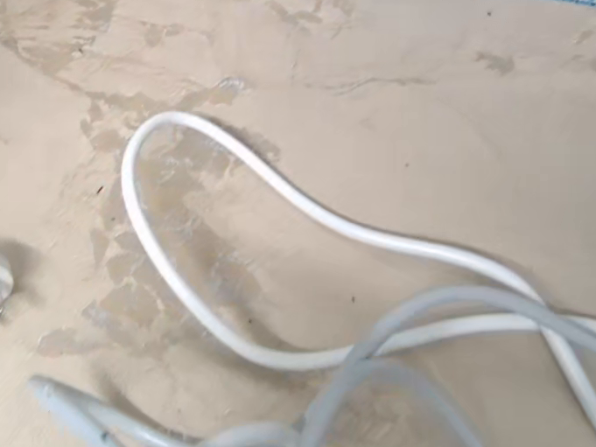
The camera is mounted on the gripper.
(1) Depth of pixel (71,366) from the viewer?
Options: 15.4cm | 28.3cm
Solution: 28.3cm
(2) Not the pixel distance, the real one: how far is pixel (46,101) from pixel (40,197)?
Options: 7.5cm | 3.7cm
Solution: 7.5cm
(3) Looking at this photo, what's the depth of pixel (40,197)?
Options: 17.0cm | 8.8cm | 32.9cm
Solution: 32.9cm
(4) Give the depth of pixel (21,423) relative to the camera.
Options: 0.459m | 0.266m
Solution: 0.266m
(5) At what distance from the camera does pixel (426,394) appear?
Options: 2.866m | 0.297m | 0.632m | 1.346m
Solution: 0.297m
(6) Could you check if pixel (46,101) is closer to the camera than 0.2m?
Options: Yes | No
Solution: No
